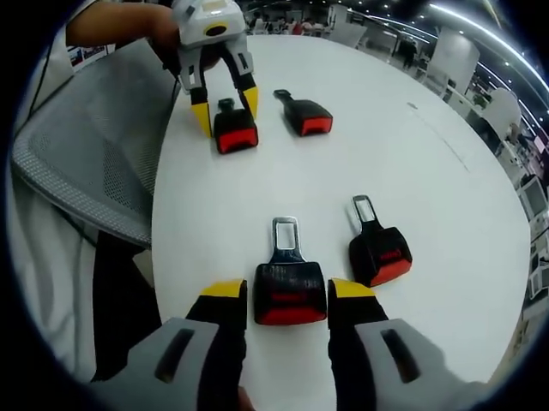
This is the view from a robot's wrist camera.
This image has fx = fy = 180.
### From this vantage point, how far off is pixel (299, 57)? Report lengths in centimeters. Number only.
50.0

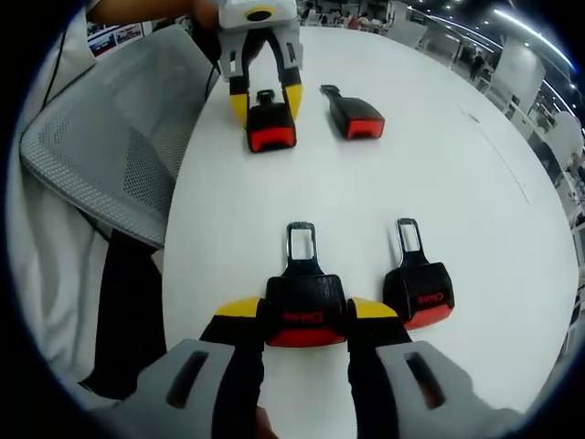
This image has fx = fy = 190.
### From this vantage point, how far off is pixel (420, 315)? Report lengths in centimeters. Number only.
10.2

